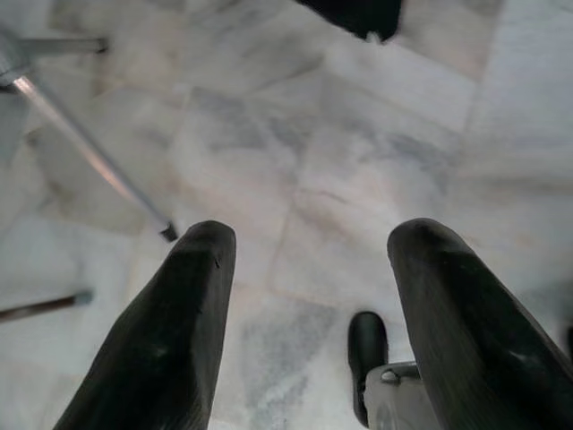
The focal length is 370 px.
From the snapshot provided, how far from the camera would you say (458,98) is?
0.698 m

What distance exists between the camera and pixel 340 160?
69.1cm

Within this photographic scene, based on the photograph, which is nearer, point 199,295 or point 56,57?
point 199,295

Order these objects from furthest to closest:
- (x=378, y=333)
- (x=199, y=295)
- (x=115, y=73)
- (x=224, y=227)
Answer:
(x=115, y=73)
(x=378, y=333)
(x=224, y=227)
(x=199, y=295)

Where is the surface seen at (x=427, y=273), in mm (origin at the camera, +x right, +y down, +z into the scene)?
(30, 13, 78)

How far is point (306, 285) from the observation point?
0.665m

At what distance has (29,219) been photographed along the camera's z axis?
75.1cm

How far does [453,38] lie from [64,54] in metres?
0.816

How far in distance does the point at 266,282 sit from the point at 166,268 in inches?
24.01

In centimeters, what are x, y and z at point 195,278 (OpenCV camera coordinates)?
(-1.7, 1.2, 6.8)

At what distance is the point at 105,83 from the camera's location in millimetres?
815

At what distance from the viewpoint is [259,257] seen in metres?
0.676

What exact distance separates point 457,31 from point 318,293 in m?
0.592

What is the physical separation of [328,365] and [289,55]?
0.605 m

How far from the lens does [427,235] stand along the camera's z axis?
88 millimetres

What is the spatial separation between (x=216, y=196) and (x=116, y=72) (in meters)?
0.399

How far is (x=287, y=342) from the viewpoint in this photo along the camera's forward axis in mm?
652

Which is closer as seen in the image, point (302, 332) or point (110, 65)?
point (302, 332)

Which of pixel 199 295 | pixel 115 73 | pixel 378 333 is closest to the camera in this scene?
pixel 199 295

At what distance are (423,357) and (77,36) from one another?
3.354ft

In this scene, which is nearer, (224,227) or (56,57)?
(224,227)

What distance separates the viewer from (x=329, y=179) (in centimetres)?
68.8

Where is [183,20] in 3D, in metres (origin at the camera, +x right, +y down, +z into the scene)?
(-0.241, -0.441, 0.824)
